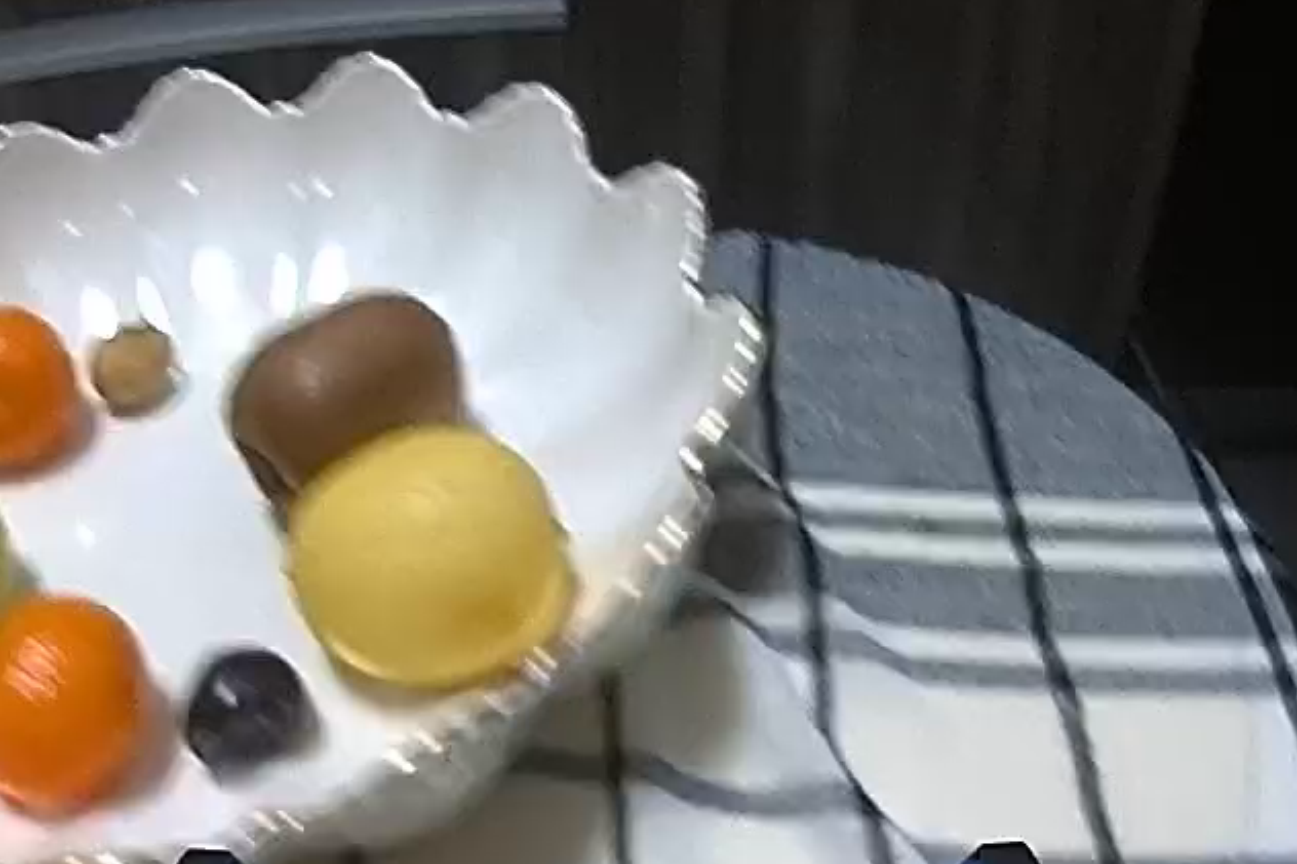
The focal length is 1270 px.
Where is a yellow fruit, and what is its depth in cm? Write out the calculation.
Pixel: (429, 559)
Opposite edges: (303, 611), (552, 511)
Span in pixels = √((552 - 303)² + (611 - 511)²) = 268 px
Actual span ≈ 5.8 cm
Distance from the camera = focal length · actual span / span in pixels = 1270 · 5.8 / 268 = 27.5 cm
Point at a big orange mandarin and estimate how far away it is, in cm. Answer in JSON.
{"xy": [52, 690], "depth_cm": 25.0}
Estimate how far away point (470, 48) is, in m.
0.747
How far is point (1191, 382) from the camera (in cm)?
76.4
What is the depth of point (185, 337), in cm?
38.1
